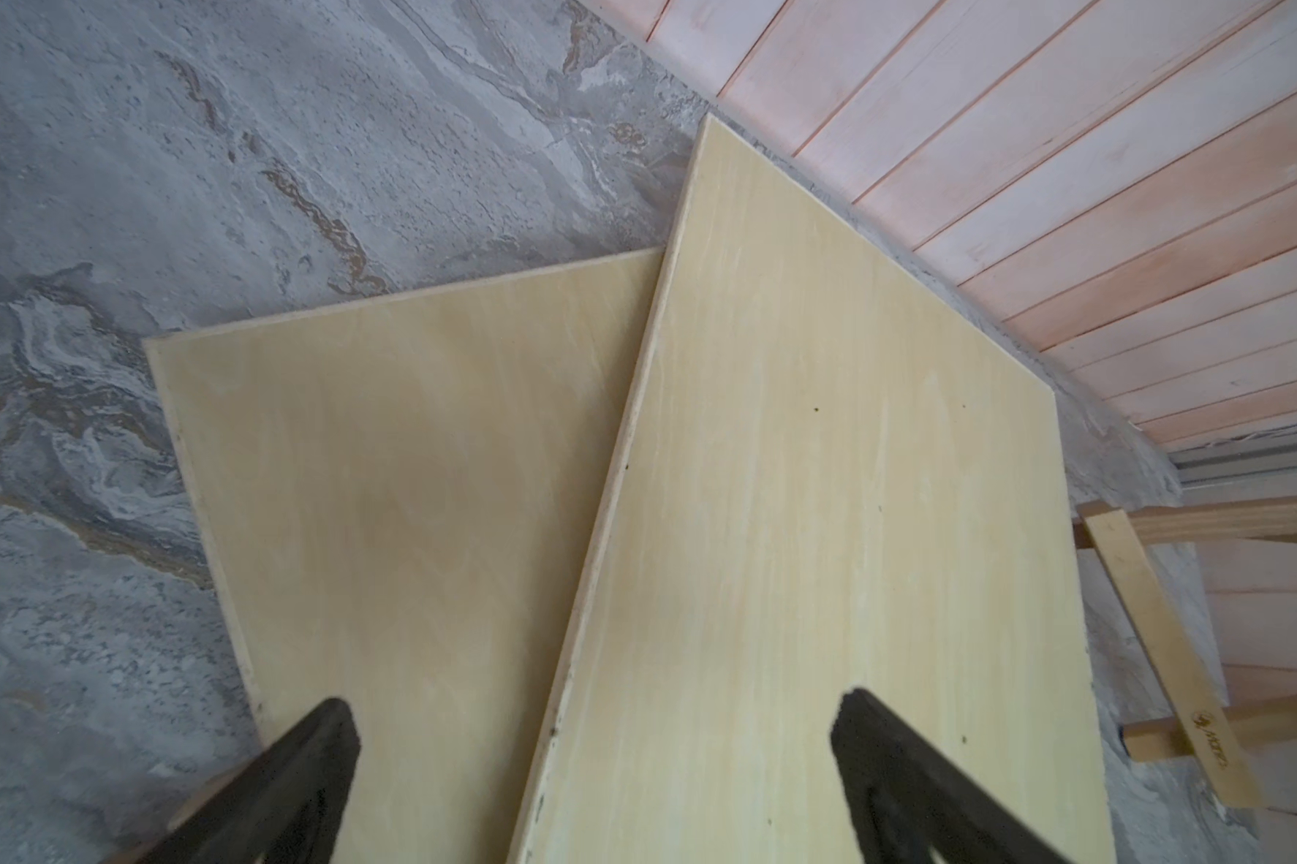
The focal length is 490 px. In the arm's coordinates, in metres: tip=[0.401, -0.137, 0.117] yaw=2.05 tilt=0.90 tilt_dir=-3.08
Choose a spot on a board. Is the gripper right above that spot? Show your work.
Board: pixel (392, 433)
Spot straight below the gripper: (499, 675)
Gap right in the image: about -0.039 m
Gap up in the image: about 0.070 m
Image right, in the arm's axes = (cos(yaw), sin(yaw)) = (cos(2.05), sin(2.05)) = (-0.461, 0.887)
Image up, in the arm's axes = (-sin(yaw), cos(yaw)) = (-0.887, -0.461)
Move = gap right * image right + gap up * image up = -0.039 * (-0.461, 0.887) + 0.070 * (-0.887, -0.461) = (-0.044, -0.067) m
Target = tip + move = (0.401, -0.137) + (-0.044, -0.067) = (0.357, -0.204) m
Distance to move = sqrt((-0.044)^2 + (-0.067)^2) = 0.080 m
Lined up (within 0.02 m)? 0.080 >= 0.02, so no
